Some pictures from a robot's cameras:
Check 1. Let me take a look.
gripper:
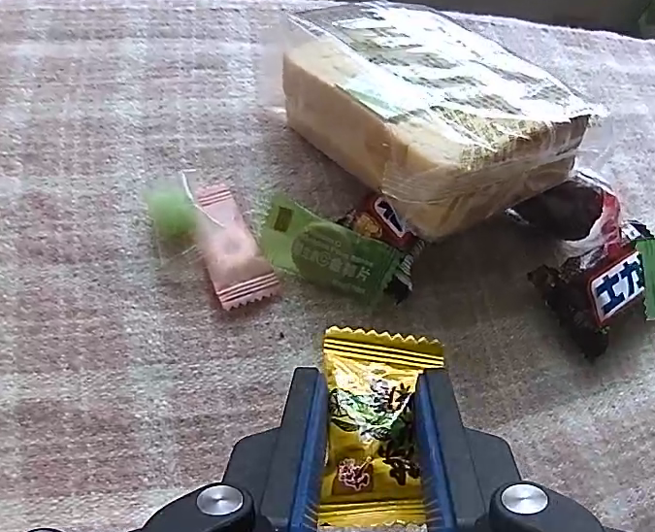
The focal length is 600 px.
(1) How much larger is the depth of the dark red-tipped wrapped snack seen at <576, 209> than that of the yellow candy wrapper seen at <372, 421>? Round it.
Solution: 4 inches.
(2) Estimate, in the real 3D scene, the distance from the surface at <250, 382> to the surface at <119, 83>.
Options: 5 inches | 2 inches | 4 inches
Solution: 5 inches
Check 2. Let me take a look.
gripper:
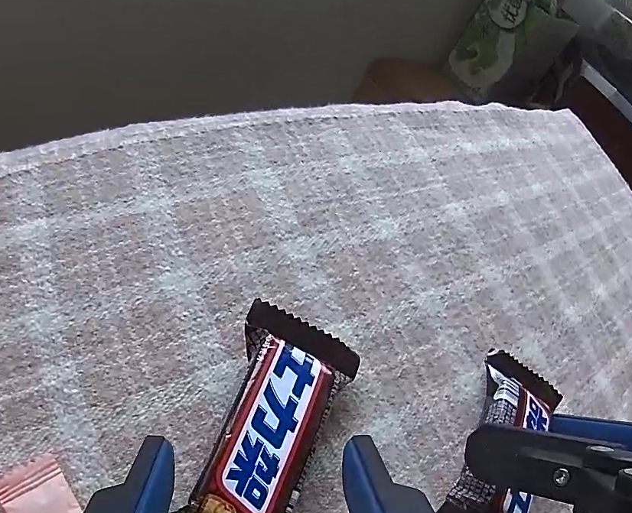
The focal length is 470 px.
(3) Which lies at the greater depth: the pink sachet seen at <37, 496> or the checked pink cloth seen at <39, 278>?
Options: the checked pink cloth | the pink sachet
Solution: the checked pink cloth
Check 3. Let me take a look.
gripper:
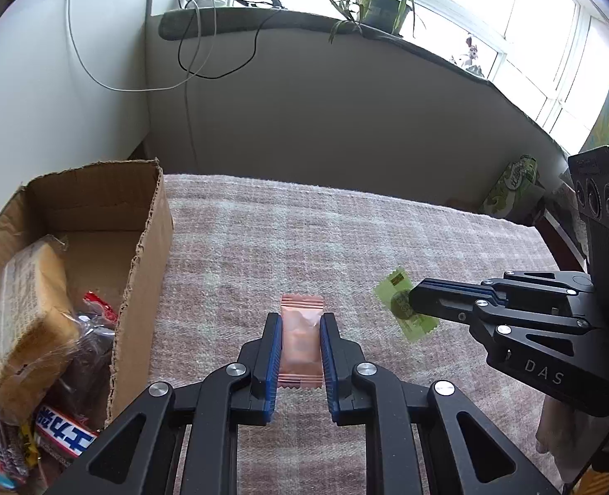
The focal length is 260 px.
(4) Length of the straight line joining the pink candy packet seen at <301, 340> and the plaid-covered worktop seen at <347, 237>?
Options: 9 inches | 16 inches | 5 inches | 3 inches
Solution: 5 inches
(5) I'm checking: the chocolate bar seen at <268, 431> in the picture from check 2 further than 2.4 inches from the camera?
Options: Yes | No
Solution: Yes
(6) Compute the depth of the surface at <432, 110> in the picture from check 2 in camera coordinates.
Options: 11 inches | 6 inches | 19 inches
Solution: 11 inches
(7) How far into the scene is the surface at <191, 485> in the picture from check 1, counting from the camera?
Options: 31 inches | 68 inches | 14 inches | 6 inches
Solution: 6 inches
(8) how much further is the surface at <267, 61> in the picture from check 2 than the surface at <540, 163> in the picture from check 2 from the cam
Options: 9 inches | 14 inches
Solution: 14 inches
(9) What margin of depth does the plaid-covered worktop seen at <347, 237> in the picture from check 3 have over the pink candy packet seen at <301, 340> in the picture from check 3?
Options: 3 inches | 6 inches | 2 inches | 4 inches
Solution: 4 inches
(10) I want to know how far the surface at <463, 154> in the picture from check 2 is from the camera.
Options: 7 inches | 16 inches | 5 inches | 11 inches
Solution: 11 inches
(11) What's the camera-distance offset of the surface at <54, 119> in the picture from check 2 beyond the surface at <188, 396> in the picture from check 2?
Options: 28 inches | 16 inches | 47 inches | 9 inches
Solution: 16 inches
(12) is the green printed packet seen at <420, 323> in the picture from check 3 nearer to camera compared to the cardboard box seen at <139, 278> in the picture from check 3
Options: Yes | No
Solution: No
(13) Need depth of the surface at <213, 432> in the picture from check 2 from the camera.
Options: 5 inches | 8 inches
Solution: 5 inches
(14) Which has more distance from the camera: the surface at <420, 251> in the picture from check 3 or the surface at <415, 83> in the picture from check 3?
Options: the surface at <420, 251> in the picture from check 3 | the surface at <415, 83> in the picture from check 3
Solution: the surface at <415, 83> in the picture from check 3
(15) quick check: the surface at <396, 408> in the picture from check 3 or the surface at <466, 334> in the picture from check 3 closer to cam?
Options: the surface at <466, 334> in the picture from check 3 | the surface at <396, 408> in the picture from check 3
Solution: the surface at <396, 408> in the picture from check 3
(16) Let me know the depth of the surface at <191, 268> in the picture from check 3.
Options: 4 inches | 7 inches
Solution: 7 inches
